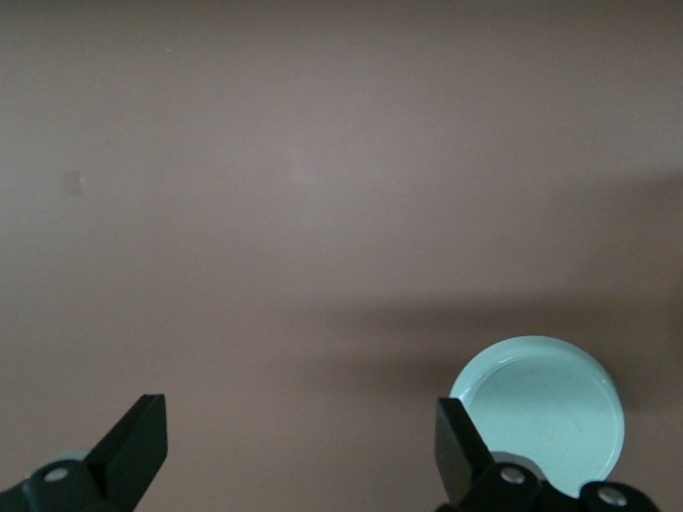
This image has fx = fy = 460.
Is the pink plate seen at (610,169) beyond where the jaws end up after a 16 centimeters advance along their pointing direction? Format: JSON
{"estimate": null}
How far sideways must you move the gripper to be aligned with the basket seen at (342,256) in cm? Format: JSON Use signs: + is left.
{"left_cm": null}
